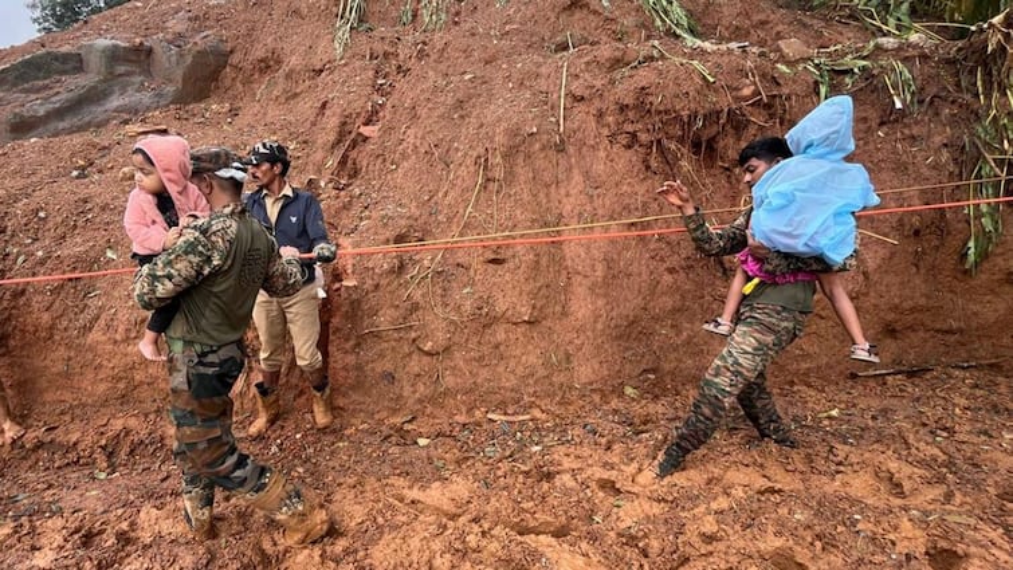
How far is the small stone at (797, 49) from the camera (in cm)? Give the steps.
Endpoints: (779, 50), (812, 50)
Real size ~ 28.5 cm
Size in the image = 812 - 779 = 33 px
Focal length ~ 590 px
Depth = focal length * real size / size in the image = 590 * 28.5 / 33 = 509.5 cm
